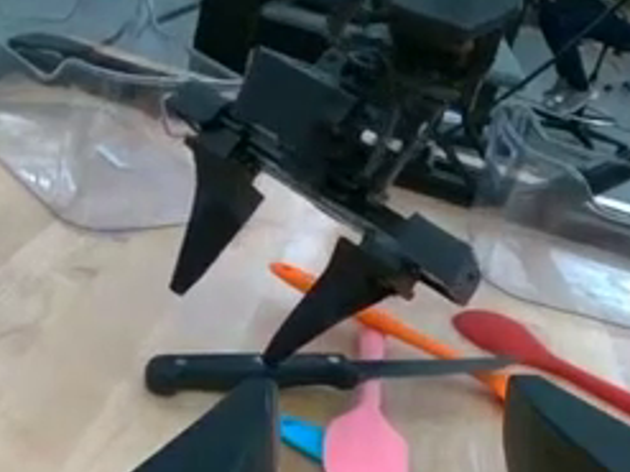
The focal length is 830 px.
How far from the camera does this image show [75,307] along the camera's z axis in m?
0.43

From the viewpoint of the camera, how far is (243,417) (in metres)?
0.09

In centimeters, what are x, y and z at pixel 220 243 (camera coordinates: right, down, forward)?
(-4.9, 0.4, 43.3)

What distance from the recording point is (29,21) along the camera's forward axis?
0.72 meters

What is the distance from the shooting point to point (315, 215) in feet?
2.08

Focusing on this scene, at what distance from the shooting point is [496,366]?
47.7 cm

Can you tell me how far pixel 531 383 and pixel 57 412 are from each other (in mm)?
291

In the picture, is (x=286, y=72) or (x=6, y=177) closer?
(x=286, y=72)

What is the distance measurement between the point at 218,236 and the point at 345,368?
0.311 feet

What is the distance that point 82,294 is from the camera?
445 mm

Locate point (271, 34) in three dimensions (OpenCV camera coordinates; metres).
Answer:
(-0.060, -0.279, 1.156)

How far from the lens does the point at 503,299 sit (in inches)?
22.83

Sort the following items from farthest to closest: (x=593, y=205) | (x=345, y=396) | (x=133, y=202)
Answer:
(x=593, y=205) > (x=133, y=202) > (x=345, y=396)

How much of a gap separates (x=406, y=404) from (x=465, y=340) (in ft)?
0.32

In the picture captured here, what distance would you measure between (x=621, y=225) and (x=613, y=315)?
15.0 cm

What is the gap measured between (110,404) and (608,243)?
50.8 cm

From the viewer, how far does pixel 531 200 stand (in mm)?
693

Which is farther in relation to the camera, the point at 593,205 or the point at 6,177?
the point at 593,205

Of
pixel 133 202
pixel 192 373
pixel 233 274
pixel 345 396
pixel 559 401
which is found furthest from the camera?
pixel 133 202

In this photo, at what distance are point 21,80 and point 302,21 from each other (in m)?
0.61

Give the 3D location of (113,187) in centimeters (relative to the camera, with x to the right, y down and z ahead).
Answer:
(-13.8, -3.3, 56.8)

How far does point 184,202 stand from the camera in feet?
1.90
